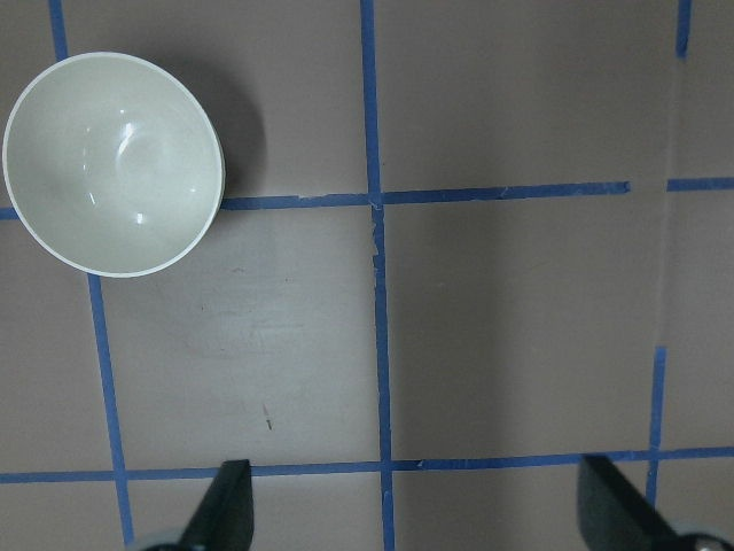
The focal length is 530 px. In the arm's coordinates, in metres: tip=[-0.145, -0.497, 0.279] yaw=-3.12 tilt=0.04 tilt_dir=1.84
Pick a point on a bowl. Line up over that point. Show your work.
Bowl: pixel (112, 163)
Going straight down, the gripper lands at: (383, 292)
Gap right in the picture ≈ -0.218 m
Gap up in the picture ≈ 0.112 m
Picture right, in the arm's axes = (cos(yaw), sin(yaw)) = (cos(-3.12), sin(-3.12)) = (-1.000, -0.022)
Picture up, in the arm's axes = (-sin(yaw), cos(yaw)) = (0.022, -1.000)
Move = gap right × picture right + gap up × picture up = -0.218 × (-1.000, -0.022) + 0.112 × (0.022, -1.000) = (0.220, -0.107) m
Target = tip + move = (-0.145, -0.497) + (0.220, -0.107) = (0.075, -0.604) m
Length of the move = √(0.220² + (-0.107)²) = 0.245 m
Lined up before moving (within 0.02 m)? 0.245 ≥ 0.02, so no
